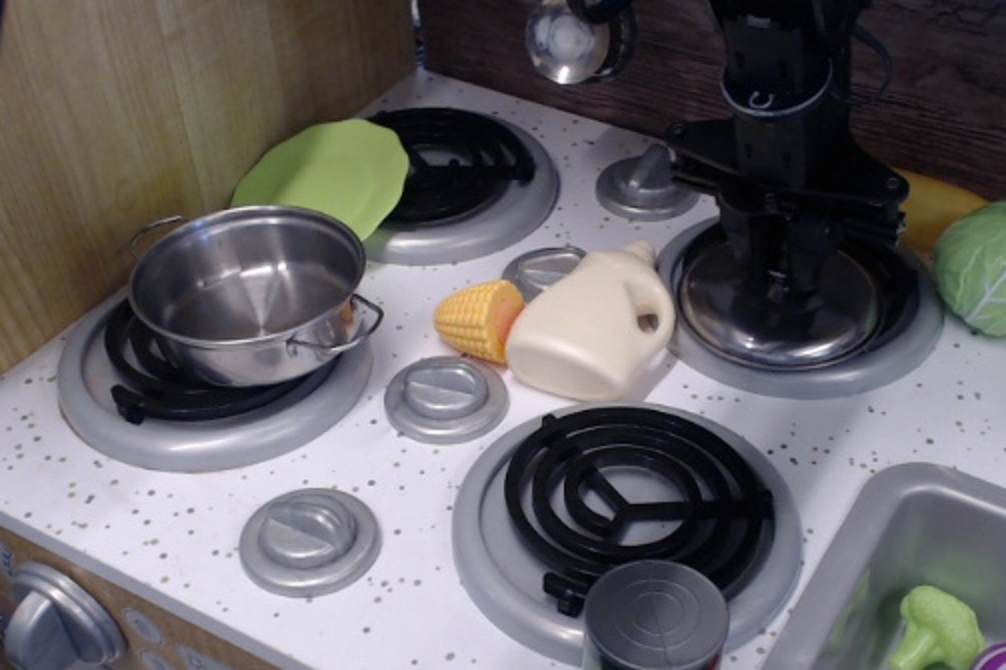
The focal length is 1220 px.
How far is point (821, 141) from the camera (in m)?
0.478
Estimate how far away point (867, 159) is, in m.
0.480
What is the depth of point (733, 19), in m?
0.426
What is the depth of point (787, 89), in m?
0.441
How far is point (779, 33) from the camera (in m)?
0.421
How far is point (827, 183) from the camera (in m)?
0.477
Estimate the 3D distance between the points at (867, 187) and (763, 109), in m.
0.058
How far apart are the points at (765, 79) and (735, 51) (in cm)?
1.5
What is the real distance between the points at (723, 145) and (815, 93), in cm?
6.3
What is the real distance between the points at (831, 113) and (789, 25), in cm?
6.7
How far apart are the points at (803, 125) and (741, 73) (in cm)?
3.1
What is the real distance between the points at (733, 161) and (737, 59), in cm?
5.8
